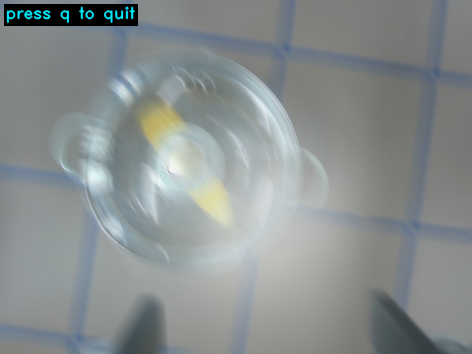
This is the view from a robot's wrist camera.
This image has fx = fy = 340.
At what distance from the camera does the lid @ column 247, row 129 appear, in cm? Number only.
42.5
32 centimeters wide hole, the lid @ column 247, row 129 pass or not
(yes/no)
yes
